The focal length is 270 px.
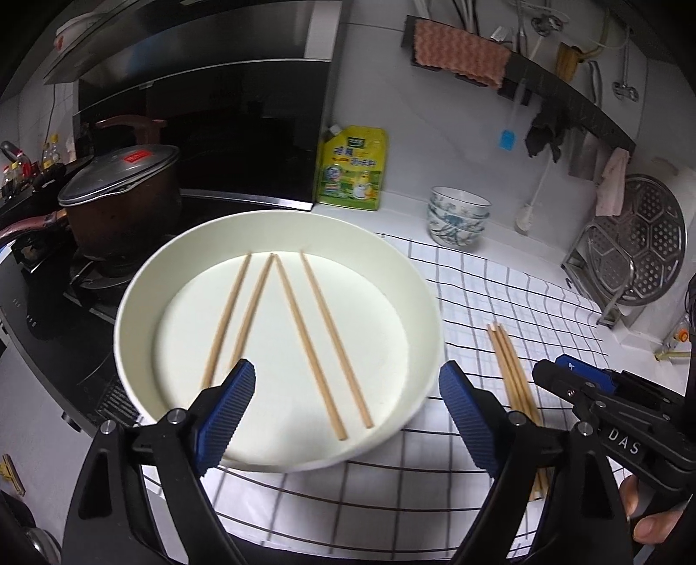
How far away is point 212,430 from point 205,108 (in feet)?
1.902

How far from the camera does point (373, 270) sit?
321 millimetres

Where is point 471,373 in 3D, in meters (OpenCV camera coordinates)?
(0.146, 0.096, 0.279)

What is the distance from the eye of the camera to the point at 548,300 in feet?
1.325

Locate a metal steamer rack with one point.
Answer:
(643, 243)

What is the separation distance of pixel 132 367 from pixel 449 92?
63.0cm

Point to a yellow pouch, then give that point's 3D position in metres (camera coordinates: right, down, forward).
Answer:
(352,170), at (0.010, -0.249, 0.506)

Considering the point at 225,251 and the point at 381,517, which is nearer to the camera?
the point at 381,517

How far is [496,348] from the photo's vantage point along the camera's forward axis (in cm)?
30.8

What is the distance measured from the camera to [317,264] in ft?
1.114

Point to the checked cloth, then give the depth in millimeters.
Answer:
[500,296], 399 millimeters

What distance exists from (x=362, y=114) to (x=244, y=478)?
0.595 metres

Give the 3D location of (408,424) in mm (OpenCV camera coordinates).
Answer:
(57, 125, 224)

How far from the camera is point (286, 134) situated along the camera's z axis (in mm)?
424

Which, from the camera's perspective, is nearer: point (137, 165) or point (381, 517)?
point (381, 517)

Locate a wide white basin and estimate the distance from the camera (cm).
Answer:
[278, 217], 31.9 cm

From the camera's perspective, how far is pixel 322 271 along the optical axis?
0.330 meters

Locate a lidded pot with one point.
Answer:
[122, 191]

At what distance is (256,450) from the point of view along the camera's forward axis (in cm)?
16.7

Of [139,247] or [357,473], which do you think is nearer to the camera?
[357,473]

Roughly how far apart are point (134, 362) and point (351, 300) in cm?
23.3

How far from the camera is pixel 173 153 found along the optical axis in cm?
25.8
